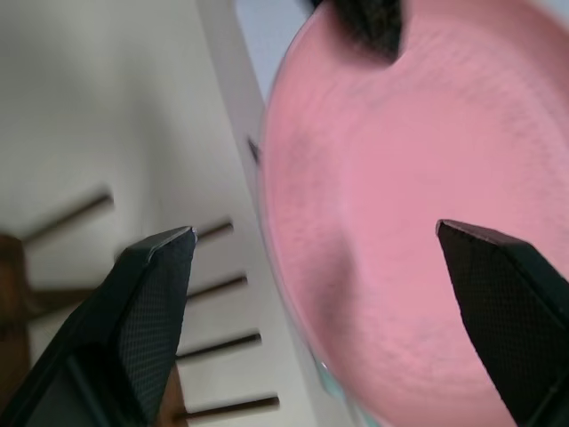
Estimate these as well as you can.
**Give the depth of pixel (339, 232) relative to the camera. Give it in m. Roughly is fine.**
0.14

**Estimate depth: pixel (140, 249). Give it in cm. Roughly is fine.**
7

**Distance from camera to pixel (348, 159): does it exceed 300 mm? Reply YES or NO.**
NO

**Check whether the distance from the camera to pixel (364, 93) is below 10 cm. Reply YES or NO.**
NO

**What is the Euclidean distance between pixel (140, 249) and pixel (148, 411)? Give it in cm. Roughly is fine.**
3

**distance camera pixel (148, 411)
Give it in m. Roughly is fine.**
0.07

